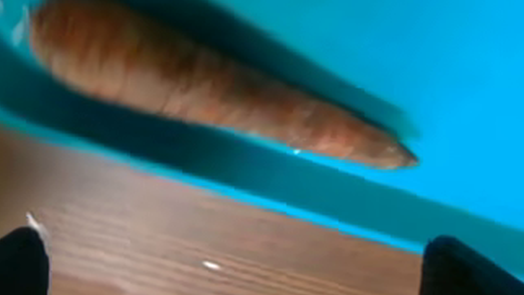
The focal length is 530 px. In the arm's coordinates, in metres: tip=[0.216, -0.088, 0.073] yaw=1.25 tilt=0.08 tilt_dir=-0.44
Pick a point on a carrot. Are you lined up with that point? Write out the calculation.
Carrot: at (200, 82)
Spot straight below the gripper: (235, 78)
Offset right in the picture ≈ -0.009 m
Offset up in the picture ≈ 0.000 m
Picture right, in the arm's axes = (cos(yaw), sin(yaw)) = (cos(1.25), sin(1.25)) = (0.315, 0.949)
Picture up, in the arm's axes = (-sin(yaw), cos(yaw)) = (-0.949, 0.315)
Move = offset right · picture right + offset up · picture up = -0.009 · (0.315, 0.949) + 0.000 · (-0.949, 0.315) = (-0.003, -0.009) m
New position = tip + move = (0.216, -0.088) + (-0.003, -0.009) = (0.213, -0.097) m
Length of the move = √((-0.003)² + (-0.009)²) = 0.009 m
Lined up (within 0.02 m)? 0.009 < 0.02, so yes
